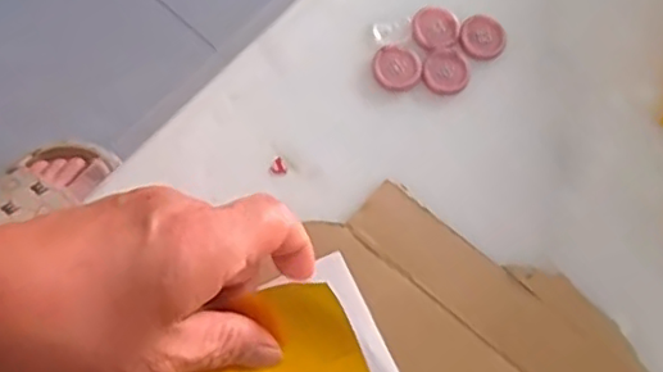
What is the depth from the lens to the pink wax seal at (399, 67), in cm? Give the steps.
Edge pixels: (371, 67), (422, 67)
Actual span parallel to the image plane: about 2.6 cm
Span in pixels = 422 - 371 = 51 px
Focal length: about 720 px
Distance from the camera = focal length * actual span / span in pixels = 720 * 2.6 / 51 = 36.7 cm
